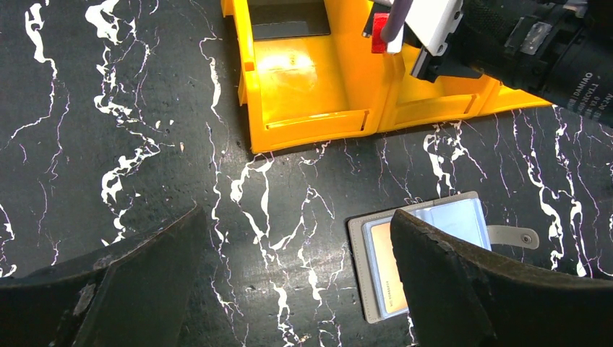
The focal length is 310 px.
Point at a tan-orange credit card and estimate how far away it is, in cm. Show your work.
Pixel: (392, 290)
Edge pixels: (378, 225), (397, 310)
Span in the image = sqrt((397 - 378)**2 + (310 - 225)**2) = 87 px
True span ~ 8.5 cm
Depth = focal length * true span / span in the image = 310 * 8.5 / 87 = 30.3 cm
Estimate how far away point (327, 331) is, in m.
0.30
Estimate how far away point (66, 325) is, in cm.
6.2
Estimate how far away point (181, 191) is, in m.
0.28
